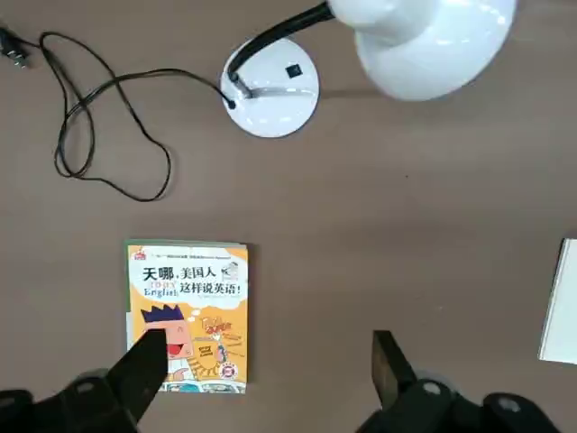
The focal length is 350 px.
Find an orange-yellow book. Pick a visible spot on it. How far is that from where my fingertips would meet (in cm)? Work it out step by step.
Where the fingertips would meet: at (271, 335), depth ≈ 15.6 cm
Orange-yellow book: at (187, 286), depth ≈ 52.1 cm
Forward = object depth - fingertip depth = 52.1 - 15.6 = 36.5 cm
Right of the fingertips ≈ -14.5 cm
Down from the fingertips ≈ 4.6 cm
Total distance = √(forward² + right² + down²) = √(36.5² + (-14.5)² + 4.6²) = 39.5 cm
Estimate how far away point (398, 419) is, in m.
0.08
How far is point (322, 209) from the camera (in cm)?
53.8
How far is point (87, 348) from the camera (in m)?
0.56
